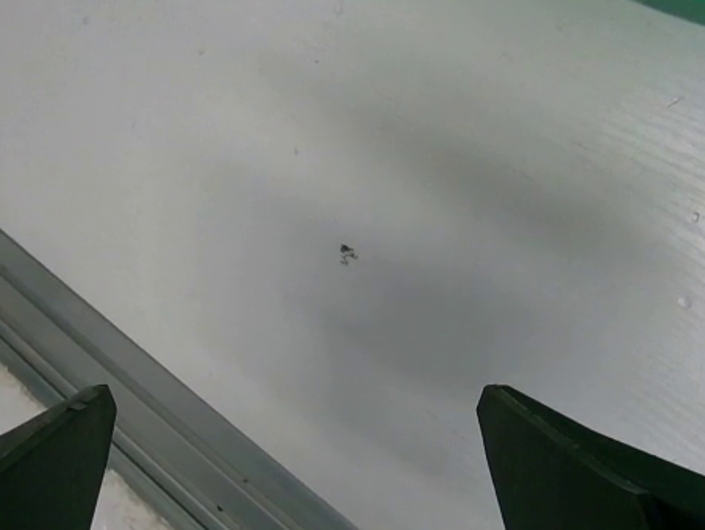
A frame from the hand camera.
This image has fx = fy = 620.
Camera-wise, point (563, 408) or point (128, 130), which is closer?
point (563, 408)
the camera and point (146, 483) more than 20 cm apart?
yes
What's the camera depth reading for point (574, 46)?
24.3 cm
